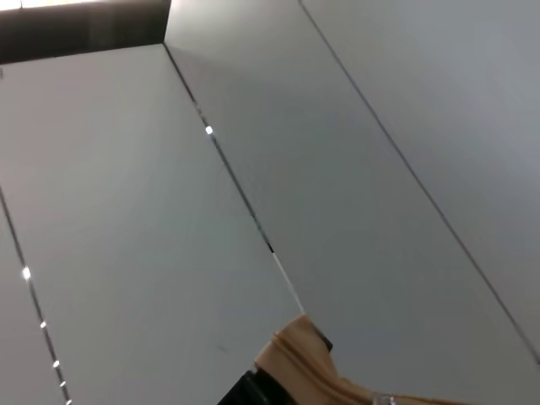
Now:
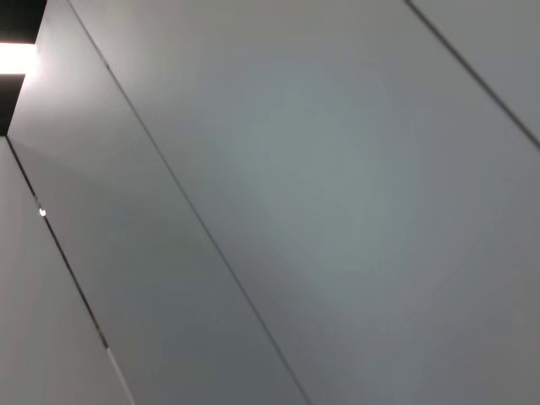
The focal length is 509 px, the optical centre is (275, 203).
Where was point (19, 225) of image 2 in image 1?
[183, 132]
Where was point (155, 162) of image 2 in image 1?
[316, 48]
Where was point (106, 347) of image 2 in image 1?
[271, 250]
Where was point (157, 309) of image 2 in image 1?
[321, 211]
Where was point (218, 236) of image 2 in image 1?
[392, 127]
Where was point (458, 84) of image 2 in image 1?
out of view
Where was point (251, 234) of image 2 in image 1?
[435, 120]
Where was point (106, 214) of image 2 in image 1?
[265, 114]
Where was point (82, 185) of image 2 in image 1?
[239, 85]
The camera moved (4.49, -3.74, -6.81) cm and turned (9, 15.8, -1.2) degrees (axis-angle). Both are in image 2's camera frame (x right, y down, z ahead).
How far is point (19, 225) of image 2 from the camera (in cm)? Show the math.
In image 1: (183, 132)
Lens distortion: small
With the camera's turn undone = (183, 132) rotated by (-9, -15.8, 1.2) degrees = (29, 206)
Disparity in y = 206 − 225 = -19 px
Pixels from centre = 206 − 203 = 3 px
Depth = (focal length × move down − pixels from centre × move ahead) ÷ disparity = (509 × (-3.74) − 3 × (-6.81)) ÷ (-19) = (-1903.66 − (-20.43)) ÷ (-19) = -1883.23 ÷ (-19) = 99.1 cm
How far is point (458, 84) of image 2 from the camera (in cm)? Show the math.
In image 1: out of view, so can't triangulate
Depth ≈ 46.6 cm
